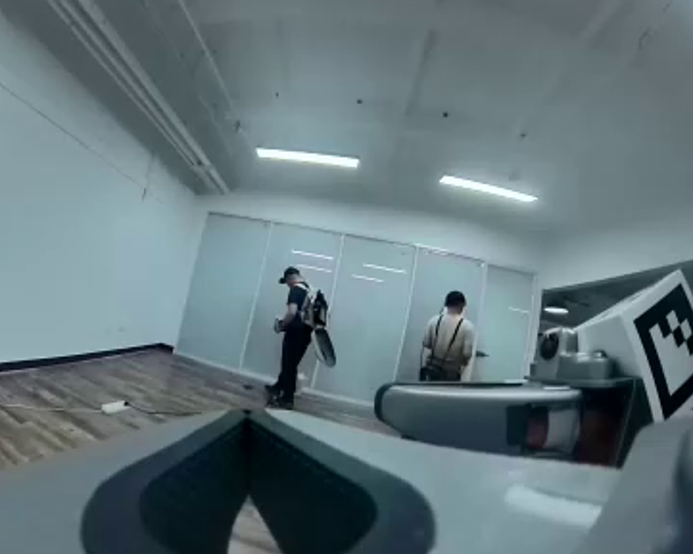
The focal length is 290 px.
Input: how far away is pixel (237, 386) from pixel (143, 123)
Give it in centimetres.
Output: Approximately 340.2cm
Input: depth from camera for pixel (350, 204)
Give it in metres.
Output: Approximately 4.363m
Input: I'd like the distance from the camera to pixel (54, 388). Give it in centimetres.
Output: Approximately 142.9cm
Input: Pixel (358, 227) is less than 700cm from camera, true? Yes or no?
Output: Yes
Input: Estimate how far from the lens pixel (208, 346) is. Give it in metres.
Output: Approximately 3.896m
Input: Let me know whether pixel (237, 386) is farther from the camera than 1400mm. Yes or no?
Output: Yes
